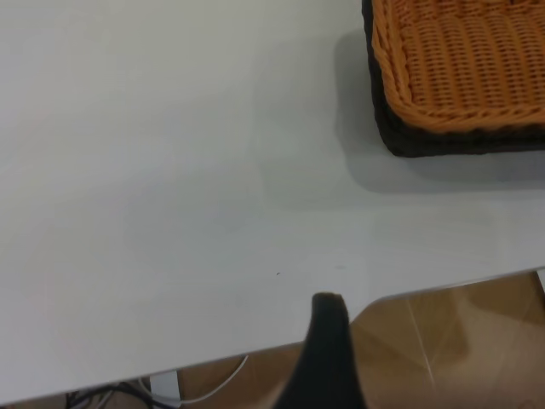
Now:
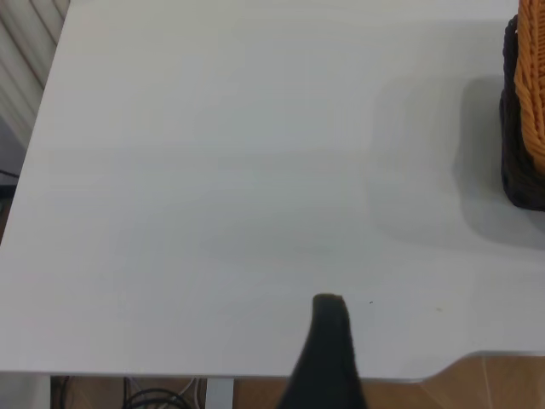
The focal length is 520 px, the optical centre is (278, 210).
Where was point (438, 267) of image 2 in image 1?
[335, 226]
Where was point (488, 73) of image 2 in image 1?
[354, 28]
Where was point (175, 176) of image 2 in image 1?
[61, 184]
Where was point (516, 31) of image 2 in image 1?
out of view
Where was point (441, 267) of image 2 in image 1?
[337, 226]
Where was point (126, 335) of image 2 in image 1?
[44, 356]
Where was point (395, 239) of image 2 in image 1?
[292, 208]
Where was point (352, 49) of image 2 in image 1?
[220, 20]
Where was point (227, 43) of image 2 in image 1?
[89, 30]
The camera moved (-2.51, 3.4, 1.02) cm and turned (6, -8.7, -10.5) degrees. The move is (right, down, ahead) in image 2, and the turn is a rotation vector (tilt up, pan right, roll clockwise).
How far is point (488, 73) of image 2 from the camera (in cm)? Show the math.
Same point in image 1: (354, 28)
Lens distortion: small
Without the rotation = (354, 28) rotated by (-6, 8.7, 10.5) degrees = (461, 105)
Shift in y = 105 - 73 = 32 px
Pixels from centre = 105 - 210 = -105 px
Depth = (focal length * move down - pixels from centre * move ahead) / shift = (520 * 3.4 - (-105) * 1.02) / 32 = (1768 - (-107.1)) / 32 = 1875.1 / 32 = 58.6 cm
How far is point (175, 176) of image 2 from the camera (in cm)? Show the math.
Same point in image 1: (61, 184)
Lens distortion: small
Without the rotation = (61, 184) rotated by (-6, 8.7, 10.5) degrees = (152, 208)
Shift in y = 208 - 176 = 32 px
Pixels from centre = 208 - 210 = -2 px
Depth = (focal length * move down - pixels from centre * move ahead) / shift = (520 * 3.4 - (-2) * 1.02) / 32 = (1768 - (-2.04)) / 32 = 1770.04 / 32 = 55.3 cm
